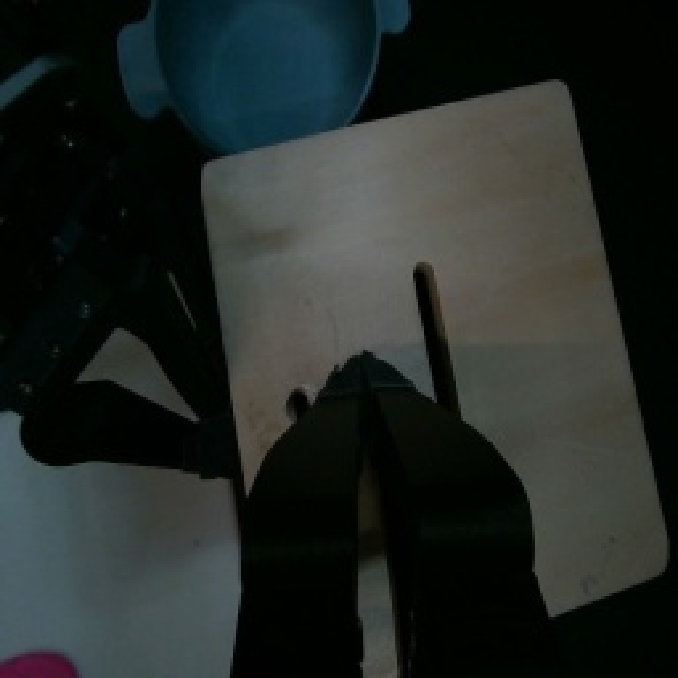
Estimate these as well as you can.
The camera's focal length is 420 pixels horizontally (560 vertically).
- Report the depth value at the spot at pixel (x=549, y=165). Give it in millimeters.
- about 149 millimeters
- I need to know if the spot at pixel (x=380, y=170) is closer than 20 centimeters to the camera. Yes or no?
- yes
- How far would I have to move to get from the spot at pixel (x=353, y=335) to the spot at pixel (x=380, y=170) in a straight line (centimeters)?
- about 4.4 centimeters
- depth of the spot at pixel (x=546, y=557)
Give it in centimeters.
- about 14.2 centimeters
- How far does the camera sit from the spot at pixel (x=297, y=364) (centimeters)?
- about 13.7 centimeters
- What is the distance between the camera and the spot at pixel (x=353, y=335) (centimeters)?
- about 13.9 centimeters
